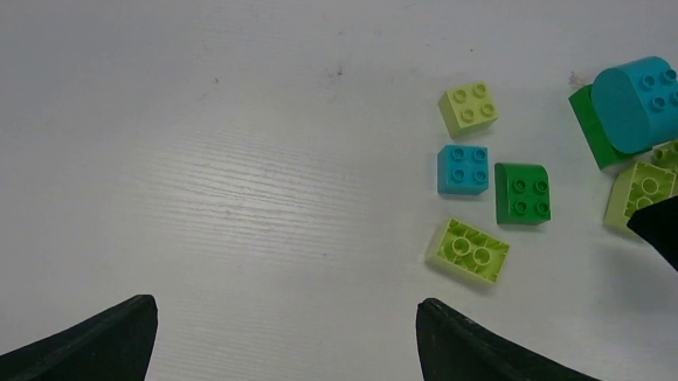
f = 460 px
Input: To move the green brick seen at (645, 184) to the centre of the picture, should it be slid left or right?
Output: left
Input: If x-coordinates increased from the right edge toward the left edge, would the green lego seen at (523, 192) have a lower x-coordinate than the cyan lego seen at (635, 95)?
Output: no
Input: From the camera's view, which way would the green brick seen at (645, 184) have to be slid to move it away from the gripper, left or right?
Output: right
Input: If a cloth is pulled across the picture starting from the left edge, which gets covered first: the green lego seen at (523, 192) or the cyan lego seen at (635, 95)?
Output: the green lego
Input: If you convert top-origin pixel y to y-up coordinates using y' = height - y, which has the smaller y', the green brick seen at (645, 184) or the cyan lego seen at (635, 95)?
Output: the green brick
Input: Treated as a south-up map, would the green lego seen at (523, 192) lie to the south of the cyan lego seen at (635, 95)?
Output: no
